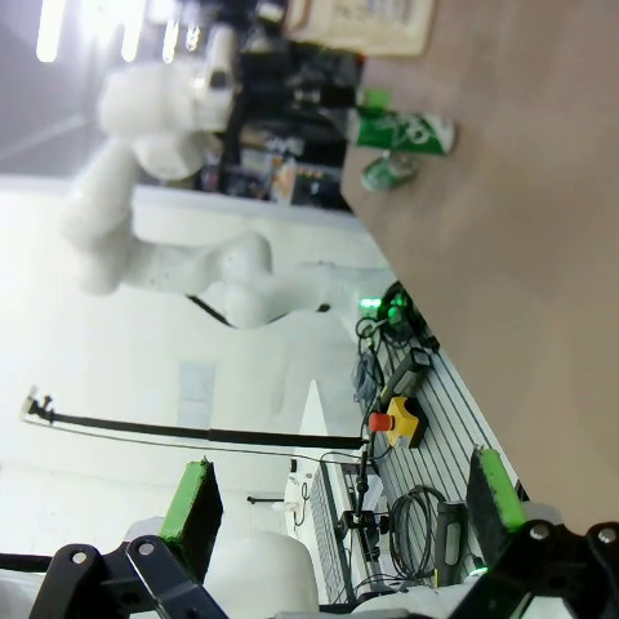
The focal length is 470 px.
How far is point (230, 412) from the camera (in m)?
2.309
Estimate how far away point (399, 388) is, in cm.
95.3
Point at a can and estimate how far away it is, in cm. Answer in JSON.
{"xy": [391, 170], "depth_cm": 71.2}
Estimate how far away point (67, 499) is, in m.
2.217
